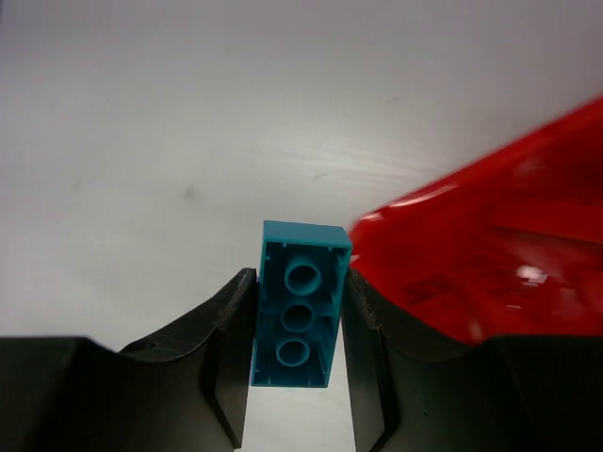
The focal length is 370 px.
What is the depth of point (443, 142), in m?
0.271
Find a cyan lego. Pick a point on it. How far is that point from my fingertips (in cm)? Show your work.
Where the fingertips would meet: at (298, 276), depth ~ 14.9 cm
Cyan lego: at (304, 256), depth ~ 12.9 cm
Forward = object depth - fingertip depth = 12.9 - 14.9 = -2.0 cm
Right of the fingertips ~ 0.2 cm
Down from the fingertips ~ -1.0 cm
Straight-line distance = sqrt(forward**2 + right**2 + down**2) = sqrt((-2.0)**2 + 0.2**2 + (-1.0)**2) = 2.2 cm
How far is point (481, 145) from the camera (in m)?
0.259
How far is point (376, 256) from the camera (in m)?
0.248
